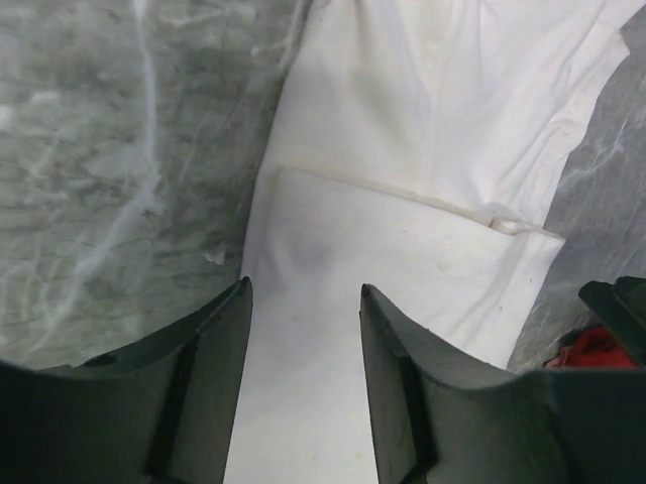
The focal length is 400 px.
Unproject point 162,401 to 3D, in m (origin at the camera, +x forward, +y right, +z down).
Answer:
(0.068, -0.028, 0.027)

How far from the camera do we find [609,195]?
0.367m

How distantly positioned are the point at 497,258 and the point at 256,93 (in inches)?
7.60

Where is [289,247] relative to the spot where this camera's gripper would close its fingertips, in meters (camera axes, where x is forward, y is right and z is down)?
(0.051, -0.010, -0.016)

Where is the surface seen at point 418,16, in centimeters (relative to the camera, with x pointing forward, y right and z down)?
(19.5, 4.8, -11.4)

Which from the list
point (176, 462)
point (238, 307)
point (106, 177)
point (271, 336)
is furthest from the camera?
point (271, 336)

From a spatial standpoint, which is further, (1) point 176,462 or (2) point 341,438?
(2) point 341,438

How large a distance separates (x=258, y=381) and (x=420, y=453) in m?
0.168

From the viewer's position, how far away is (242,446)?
22.7cm

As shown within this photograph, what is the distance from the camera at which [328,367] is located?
24.3 centimetres

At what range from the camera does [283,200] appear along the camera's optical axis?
190 millimetres

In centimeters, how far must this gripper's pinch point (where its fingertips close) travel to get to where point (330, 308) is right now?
8.2

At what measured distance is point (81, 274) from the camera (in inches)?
6.09

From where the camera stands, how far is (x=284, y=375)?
0.226 metres

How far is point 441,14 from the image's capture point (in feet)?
0.650

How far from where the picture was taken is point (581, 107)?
27.9 cm

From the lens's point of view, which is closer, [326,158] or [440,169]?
[326,158]

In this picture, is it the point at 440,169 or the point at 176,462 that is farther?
the point at 440,169

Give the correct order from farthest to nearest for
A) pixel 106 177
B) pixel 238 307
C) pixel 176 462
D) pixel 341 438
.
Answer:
1. pixel 341 438
2. pixel 106 177
3. pixel 238 307
4. pixel 176 462

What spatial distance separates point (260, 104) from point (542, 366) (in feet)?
1.313

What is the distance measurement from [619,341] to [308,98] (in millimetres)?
276

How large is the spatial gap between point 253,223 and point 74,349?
0.092 meters

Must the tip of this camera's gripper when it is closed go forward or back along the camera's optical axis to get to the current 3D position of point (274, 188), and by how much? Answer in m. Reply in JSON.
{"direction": "forward", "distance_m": 0.036}

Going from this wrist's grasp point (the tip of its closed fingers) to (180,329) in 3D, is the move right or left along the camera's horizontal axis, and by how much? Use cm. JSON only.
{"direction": "left", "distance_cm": 2.9}

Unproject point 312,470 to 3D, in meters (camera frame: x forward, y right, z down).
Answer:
(0.266, -0.006, 0.154)

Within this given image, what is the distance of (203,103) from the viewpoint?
0.519 ft

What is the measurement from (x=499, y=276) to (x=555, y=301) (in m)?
0.143
